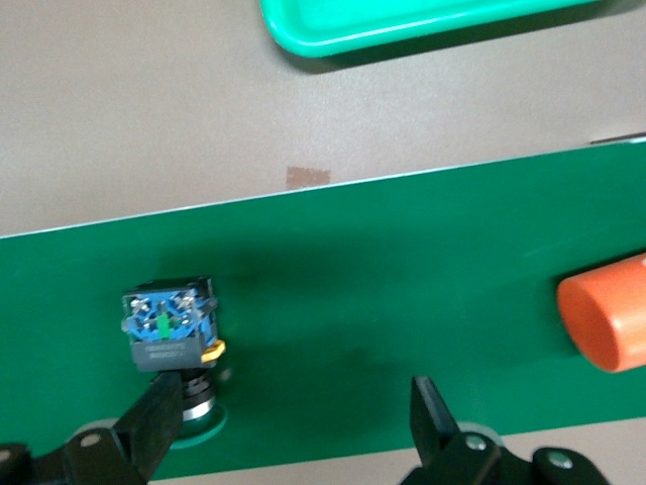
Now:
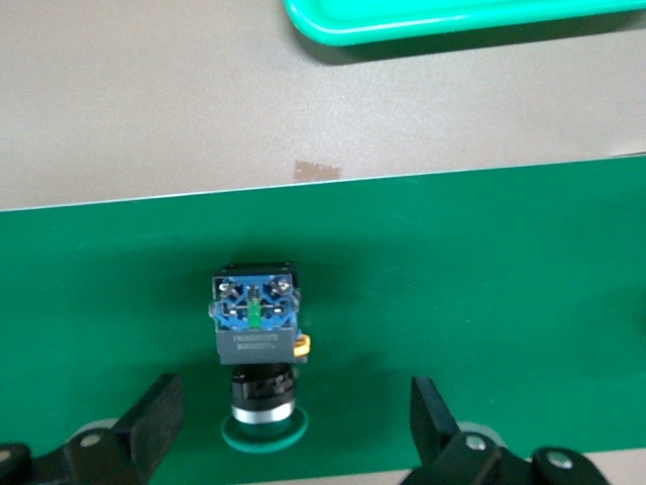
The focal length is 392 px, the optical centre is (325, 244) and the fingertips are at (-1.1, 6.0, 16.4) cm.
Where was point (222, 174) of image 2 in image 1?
[219, 184]
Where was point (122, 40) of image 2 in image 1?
[119, 66]
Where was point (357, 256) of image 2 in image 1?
[345, 256]
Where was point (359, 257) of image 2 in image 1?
[347, 257]
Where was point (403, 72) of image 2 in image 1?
[383, 75]
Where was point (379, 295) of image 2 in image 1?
[370, 292]
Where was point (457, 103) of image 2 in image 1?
[438, 101]
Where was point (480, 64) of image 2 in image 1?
[458, 61]
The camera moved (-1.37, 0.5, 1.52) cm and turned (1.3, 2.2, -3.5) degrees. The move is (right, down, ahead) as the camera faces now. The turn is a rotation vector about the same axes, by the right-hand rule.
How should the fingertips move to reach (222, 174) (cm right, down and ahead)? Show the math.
Match in image 1: (219, 184)
Lens distortion: small
With the camera's turn undone = (219, 184) rotated by (-1.3, -2.2, 3.5) degrees = (207, 186)
Shift in x = 207 - 222 = -15 px
Pixels from centre = 207 - 325 = -118 px
Depth = (focal length × move right - pixels from centre × move ahead) / shift = (392 × (-1.37) - (-118) × 1.52) / (-15) = (-537.04 - (-179.36)) / (-15) = -357.68 / (-15) = 23.8 cm
Right of the camera = (x - centre x) × depth / focal length = (222 - 325) × 23.8 / 392 = -6.3 cm
Down from the camera = (y - centre y) × depth / focal length = (174 - 244) × 23.8 / 392 = -4.2 cm
Offset = (right, down, depth) - fingertips = (-6.3, -4.2, 23.8) - (-1.1, 6.0, 16.4) = (-5.2, -10.2, 7.4) cm
Between the fingers? no
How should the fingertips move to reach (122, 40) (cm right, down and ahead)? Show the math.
Match in image 1: (119, 66)
Lens distortion: small
With the camera's turn undone = (119, 66) rotated by (-1.3, -2.2, 3.5) degrees = (113, 60)
Shift in y = 60 - 40 = 20 px
Pixels from centre = 60 - 244 = -184 px
Depth = (focal length × move down - pixels from centre × move ahead) / shift = (392 × 0.5 - (-184) × 1.52) / 20 = (196 - (-279.68)) / 20 = 475.68 / 20 = 23.8 cm
Right of the camera ≈ -12.5 cm
Down from the camera ≈ -12.5 cm
Offset = (right, down, depth) - fingertips = (-12.5, -12.5, 23.8) - (-1.1, 6.0, 16.4) = (-11.4, -18.5, 7.4) cm
Between the fingers? no
